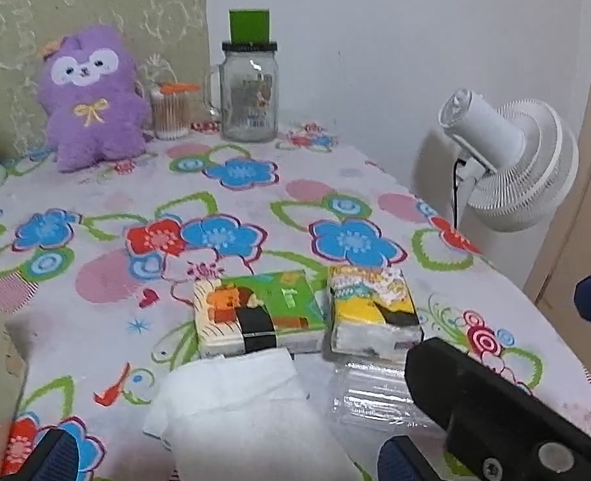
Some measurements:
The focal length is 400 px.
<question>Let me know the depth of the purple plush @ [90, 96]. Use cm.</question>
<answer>approx. 44 cm</answer>
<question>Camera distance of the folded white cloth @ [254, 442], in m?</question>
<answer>approx. 0.15 m</answer>
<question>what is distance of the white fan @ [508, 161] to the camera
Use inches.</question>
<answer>approx. 27 in</answer>
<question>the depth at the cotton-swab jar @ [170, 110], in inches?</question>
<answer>approx. 21 in</answer>
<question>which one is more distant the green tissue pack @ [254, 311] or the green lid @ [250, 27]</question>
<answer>the green lid</answer>
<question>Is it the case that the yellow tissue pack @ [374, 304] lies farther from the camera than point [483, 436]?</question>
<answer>yep</answer>
